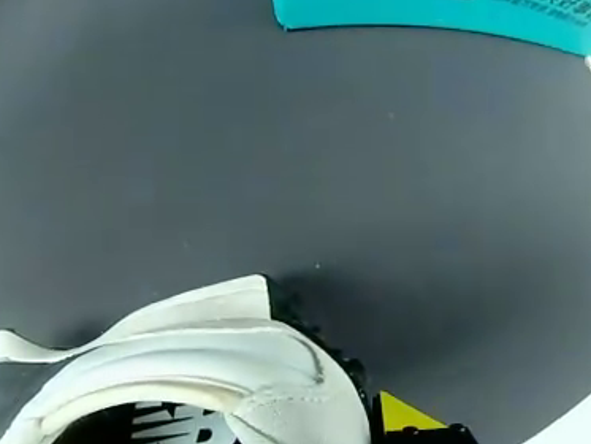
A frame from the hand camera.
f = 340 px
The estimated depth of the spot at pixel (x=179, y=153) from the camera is 225 millimetres.
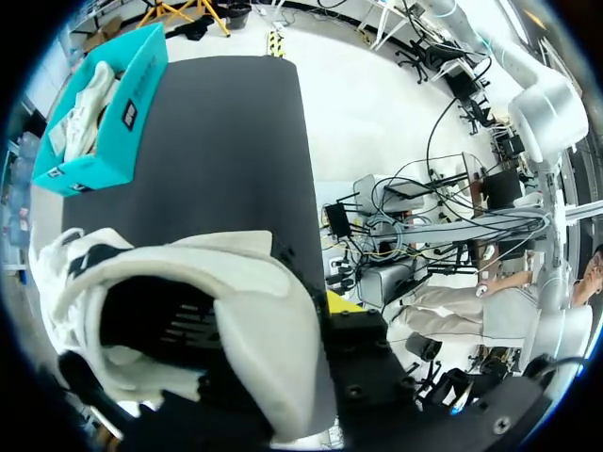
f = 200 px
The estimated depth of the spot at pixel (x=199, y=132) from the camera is 361 millimetres.
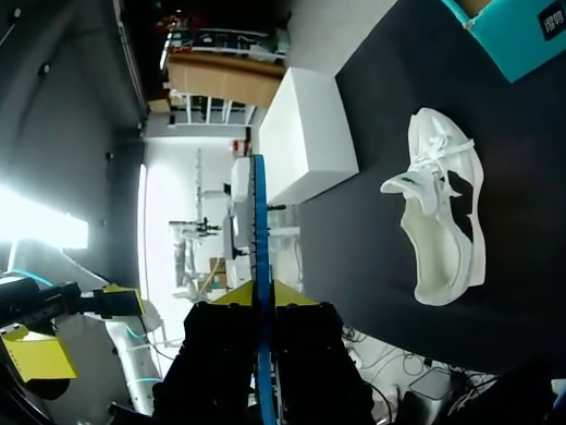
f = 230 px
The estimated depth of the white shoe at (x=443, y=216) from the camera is 227 millimetres.
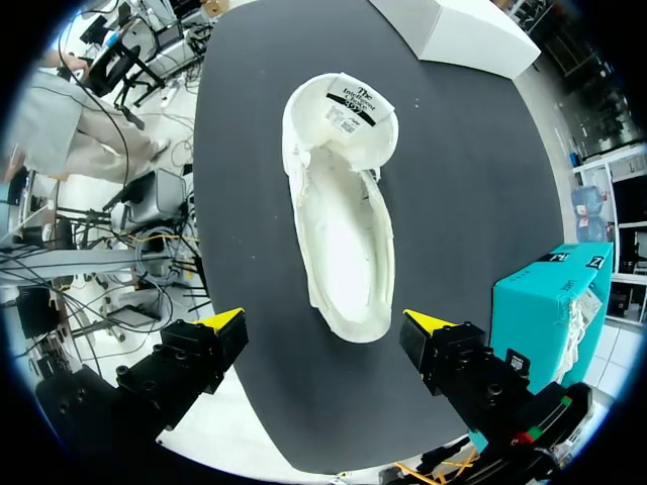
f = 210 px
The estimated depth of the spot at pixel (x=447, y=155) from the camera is 256 millimetres.
